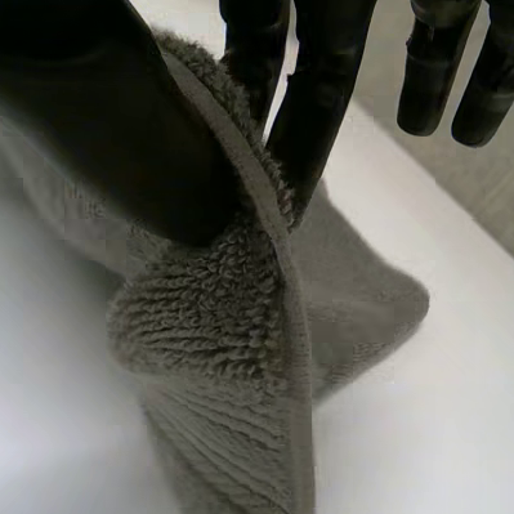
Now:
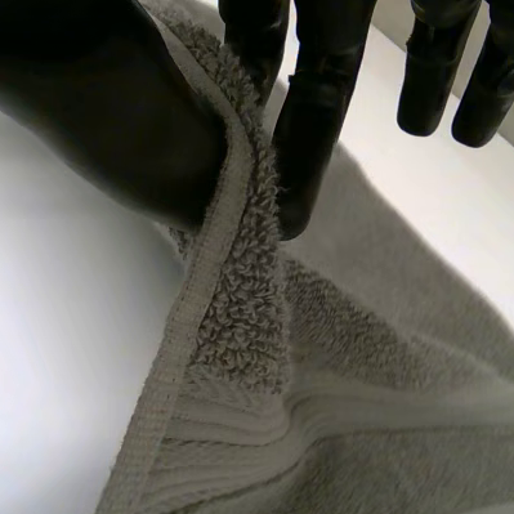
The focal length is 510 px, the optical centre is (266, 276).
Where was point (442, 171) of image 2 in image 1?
[397, 237]
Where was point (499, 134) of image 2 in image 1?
[453, 198]
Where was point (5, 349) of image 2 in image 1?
out of view
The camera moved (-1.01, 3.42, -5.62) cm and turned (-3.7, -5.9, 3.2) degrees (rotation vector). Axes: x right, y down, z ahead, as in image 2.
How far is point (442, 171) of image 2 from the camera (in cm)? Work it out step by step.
Match in image 1: (397, 237)
Lens distortion: small
Corrected for the turn = (397, 237) rotated by (3.7, 5.9, -3.2) degrees = (453, 193)
Shift in y = 193 − 171 = 22 px
Pixels from centre = 193 − 276 = -83 px
Depth = (focal length × move down − pixels from centre × move ahead) / shift = (510 × 3.42 − (-83) × (-5.62)) / 22 = (1744.2 − 466.46) / 22 = 1277.74 / 22 = 58.1 cm
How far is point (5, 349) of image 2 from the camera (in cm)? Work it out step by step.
Match in image 1: out of view, so can't triangulate
Depth by eye ≈ 30.2 cm
